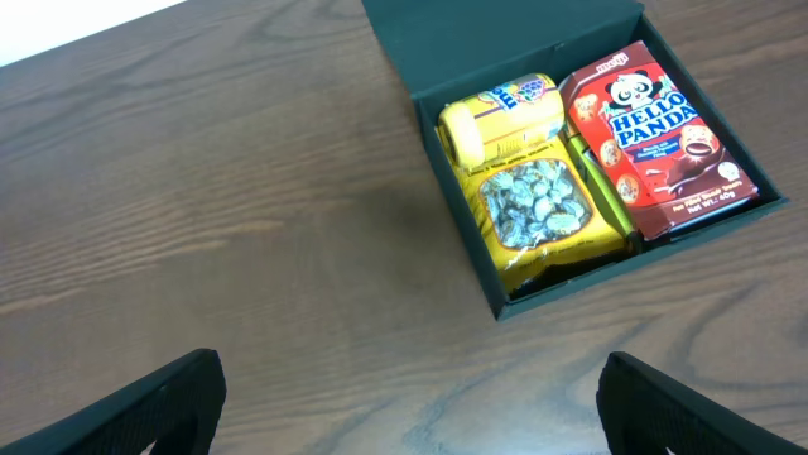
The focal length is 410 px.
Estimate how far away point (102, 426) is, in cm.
6.0
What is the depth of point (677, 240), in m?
0.264
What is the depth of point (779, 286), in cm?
31.9
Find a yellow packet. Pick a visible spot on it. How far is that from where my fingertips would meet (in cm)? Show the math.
Where the fingertips would meet: at (403, 374), depth: about 9.5 cm
Yellow packet: at (546, 229), depth: about 32.8 cm
Forward = object depth - fingertip depth = 32.8 - 9.5 = 23.3 cm
Right of the fingertips: about 11.2 cm
Down from the fingertips: about -3.3 cm
Total distance = sqrt(forward^2 + right^2 + down^2) = sqrt(23.3^2 + 11.2^2 + (-3.3)^2) = 26.1 cm
